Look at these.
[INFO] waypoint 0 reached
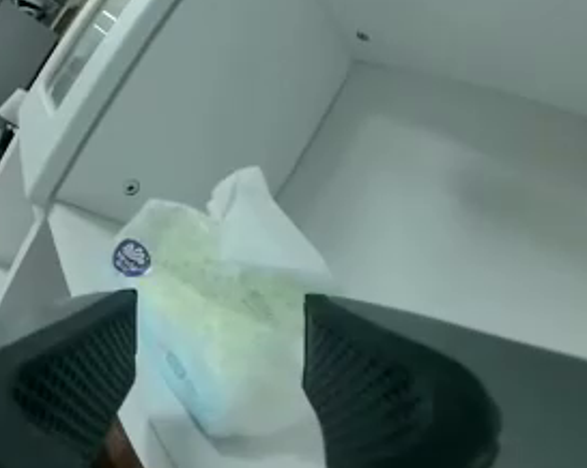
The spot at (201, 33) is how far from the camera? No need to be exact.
22 centimeters
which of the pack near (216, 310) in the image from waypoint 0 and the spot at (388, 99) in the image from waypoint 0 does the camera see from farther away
The spot at (388, 99) in the image from waypoint 0
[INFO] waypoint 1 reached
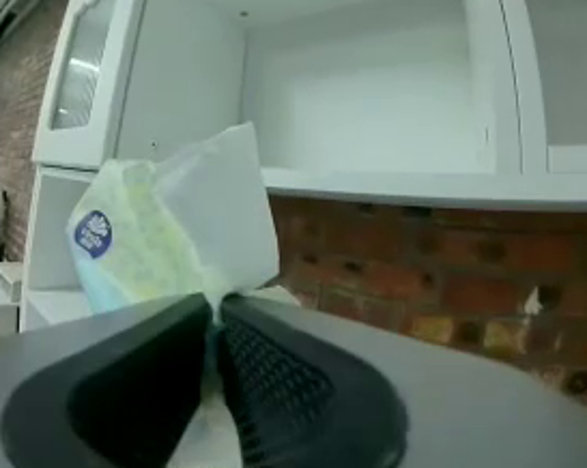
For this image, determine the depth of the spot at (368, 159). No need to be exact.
46 centimeters
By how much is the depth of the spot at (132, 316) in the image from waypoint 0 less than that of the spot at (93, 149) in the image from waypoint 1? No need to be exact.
26 centimeters
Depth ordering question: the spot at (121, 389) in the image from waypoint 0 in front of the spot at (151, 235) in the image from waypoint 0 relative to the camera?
Yep
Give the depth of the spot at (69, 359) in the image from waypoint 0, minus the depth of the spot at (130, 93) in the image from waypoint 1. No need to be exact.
-29 centimeters
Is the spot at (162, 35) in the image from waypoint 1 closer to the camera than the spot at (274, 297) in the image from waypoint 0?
Nope
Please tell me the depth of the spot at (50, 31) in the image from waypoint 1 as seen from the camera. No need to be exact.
128 centimeters
